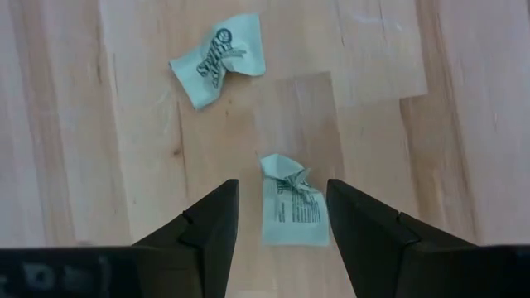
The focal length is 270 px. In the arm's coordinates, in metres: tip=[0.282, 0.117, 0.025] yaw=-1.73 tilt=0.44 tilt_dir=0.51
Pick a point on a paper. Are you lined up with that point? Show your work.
Paper: pixel (295, 210)
Spot straight below the gripper: (302, 182)
Error right in the picture ≈ -0.004 m
Error up in the picture ≈ -0.015 m
Picture right, in the arm's axes = (cos(yaw), sin(yaw)) = (cos(-1.73), sin(-1.73)) = (-0.159, -0.987)
Picture up, in the arm's axes = (-sin(yaw), cos(yaw)) = (0.987, -0.159)
Move = error right * picture right + error up * picture up = -0.004 * (-0.159, -0.987) + (-0.015) * (0.987, -0.159) = (-0.014, 0.006) m
New position = tip + move = (0.282, 0.117) + (-0.014, 0.006) = (0.268, 0.123) m
Distance to move = sqrt((-0.014)^2 + 0.006^2) = 0.015 m
Lined up (within 0.02 m)? 0.015 < 0.02, so yes
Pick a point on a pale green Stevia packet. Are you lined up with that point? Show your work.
Pale green Stevia packet: pixel (228, 52)
Spot straight below the gripper: (302, 182)
Error right in the picture ≈ -0.038 m
Error up in the picture ≈ 0.069 m
Picture right, in the arm's axes = (cos(yaw), sin(yaw)) = (cos(-1.73), sin(-1.73)) = (-0.159, -0.987)
Picture up, in the arm's axes = (-sin(yaw), cos(yaw)) = (0.987, -0.159)
Move = error right * picture right + error up * picture up = -0.038 * (-0.159, -0.987) + 0.069 * (0.987, -0.159) = (0.074, 0.027) m
New position = tip + move = (0.282, 0.117) + (0.074, 0.027) = (0.356, 0.144) m
Distance to move = sqrt(0.074^2 + 0.027^2) = 0.079 m
Lined up (within 0.02 m)? 0.079 >= 0.02, so no
